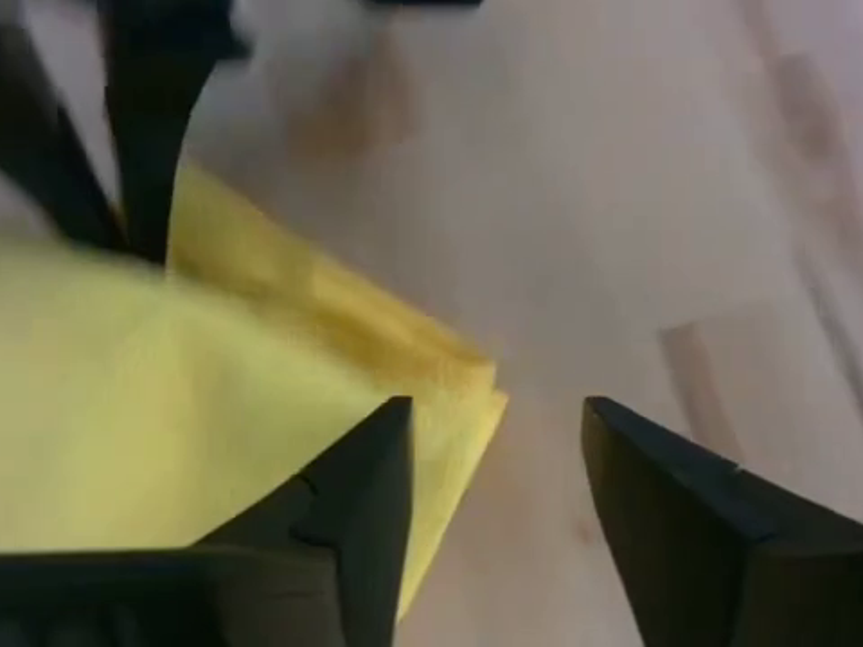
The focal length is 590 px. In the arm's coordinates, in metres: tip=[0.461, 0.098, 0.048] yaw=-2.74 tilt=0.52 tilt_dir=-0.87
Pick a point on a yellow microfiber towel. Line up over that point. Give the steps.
Yellow microfiber towel: pixel (114, 396)
Going straight down, the gripper lands at: (528, 415)
Error right in the picture: about -0.094 m
Error up in the picture: about 0.004 m
Picture right, in the arm's axes = (cos(yaw), sin(yaw)) = (cos(-2.74), sin(-2.74)) = (-0.920, -0.391)
Picture up, in the arm's axes = (-sin(yaw), cos(yaw)) = (0.391, -0.920)
Move = error right * picture right + error up * picture up = -0.094 * (-0.920, -0.391) + 0.004 * (0.391, -0.920) = (0.088, 0.033) m
Target = tip + move = (0.461, 0.098) + (0.088, 0.033) = (0.549, 0.131) m
Distance to move = sqrt(0.088^2 + 0.033^2) = 0.094 m
Lined up before moving (within 0.02 m)? 0.094 >= 0.02, so no
